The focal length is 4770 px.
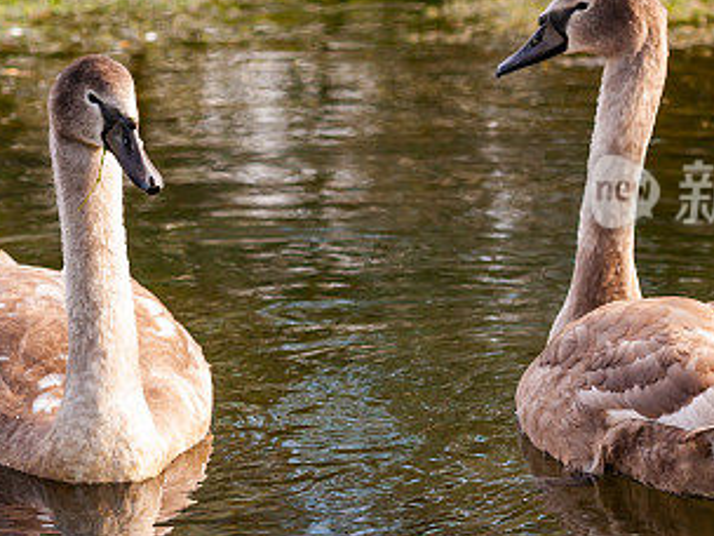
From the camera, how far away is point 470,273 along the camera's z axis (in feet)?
59.5

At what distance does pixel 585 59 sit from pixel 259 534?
11.6m

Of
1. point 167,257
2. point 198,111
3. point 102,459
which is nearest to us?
point 102,459

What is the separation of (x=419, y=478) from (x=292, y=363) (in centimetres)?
217

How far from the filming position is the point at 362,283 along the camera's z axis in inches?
709

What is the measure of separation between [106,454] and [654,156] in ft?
22.3

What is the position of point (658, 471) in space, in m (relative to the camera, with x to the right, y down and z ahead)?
(0.90, 0.61, 14.28)

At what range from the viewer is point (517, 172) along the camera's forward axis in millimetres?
20554

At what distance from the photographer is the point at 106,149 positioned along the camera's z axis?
14672mm

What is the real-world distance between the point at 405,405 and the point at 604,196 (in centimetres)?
106

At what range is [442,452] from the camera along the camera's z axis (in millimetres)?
14916

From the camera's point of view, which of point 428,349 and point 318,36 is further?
point 318,36

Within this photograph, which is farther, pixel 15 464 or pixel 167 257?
pixel 167 257

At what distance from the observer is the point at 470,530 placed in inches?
538

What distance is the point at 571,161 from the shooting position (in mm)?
20876

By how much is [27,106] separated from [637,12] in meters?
7.76

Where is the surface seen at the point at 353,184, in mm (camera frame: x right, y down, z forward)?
(-15, -356, 20355)

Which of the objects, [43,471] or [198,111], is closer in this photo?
[43,471]

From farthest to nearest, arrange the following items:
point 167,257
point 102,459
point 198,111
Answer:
1. point 198,111
2. point 167,257
3. point 102,459

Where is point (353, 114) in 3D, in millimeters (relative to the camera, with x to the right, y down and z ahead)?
(-17, -729, 22601)

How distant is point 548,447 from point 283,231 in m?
4.54

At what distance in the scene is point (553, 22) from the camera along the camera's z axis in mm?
16449

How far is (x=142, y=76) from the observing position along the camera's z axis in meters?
24.3
